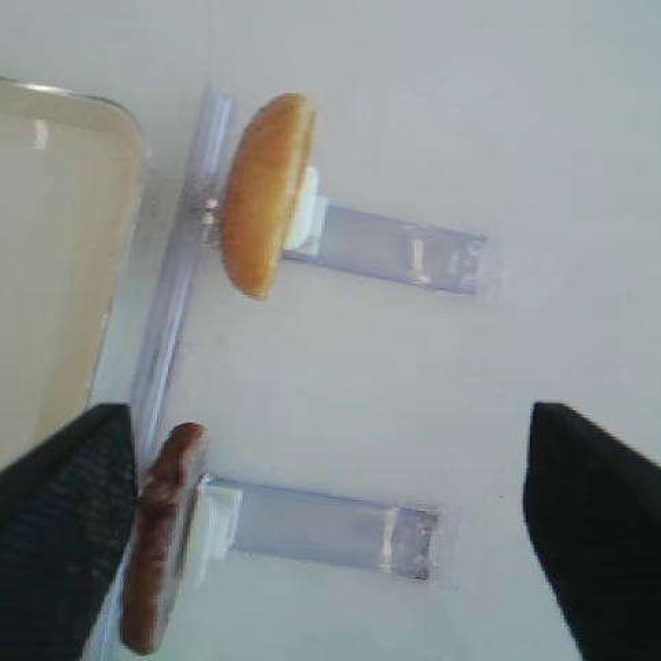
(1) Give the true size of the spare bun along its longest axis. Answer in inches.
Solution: 3.4 in, roughly.
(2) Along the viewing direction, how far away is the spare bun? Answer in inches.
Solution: Close to 10.3 in.
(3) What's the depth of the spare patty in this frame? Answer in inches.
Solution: Somewhere near 9.8 in.
